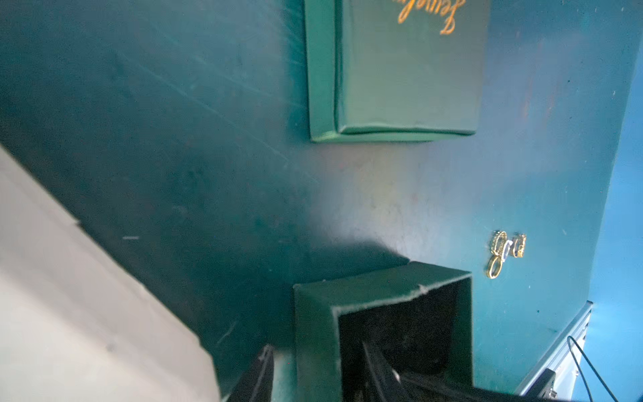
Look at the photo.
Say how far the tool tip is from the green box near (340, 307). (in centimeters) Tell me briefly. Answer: From the fingertips, the distance to the green box near (340, 307) comes to 2.9 centimeters.
